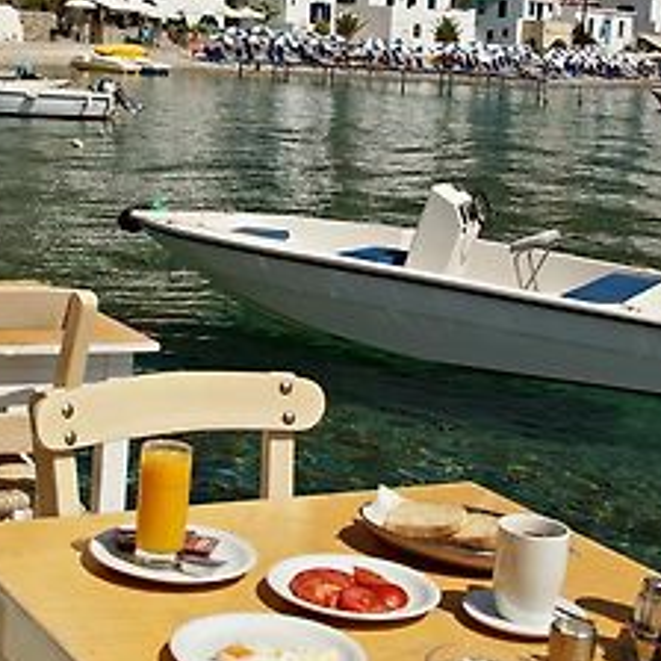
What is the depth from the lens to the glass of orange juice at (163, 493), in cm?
263.5
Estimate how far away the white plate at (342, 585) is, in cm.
260.7
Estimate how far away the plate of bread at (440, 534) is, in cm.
280.5
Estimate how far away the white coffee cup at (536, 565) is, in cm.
248.8
